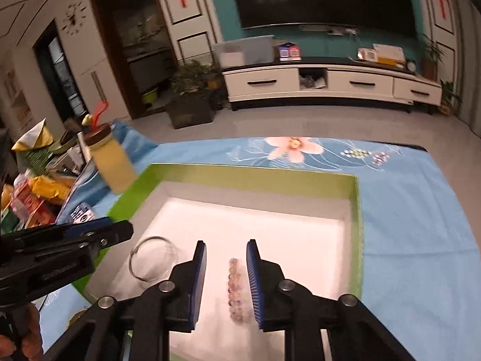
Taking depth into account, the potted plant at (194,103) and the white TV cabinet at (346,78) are 49.7 inches apart.
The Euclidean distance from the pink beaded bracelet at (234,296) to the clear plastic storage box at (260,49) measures 66.4 inches.
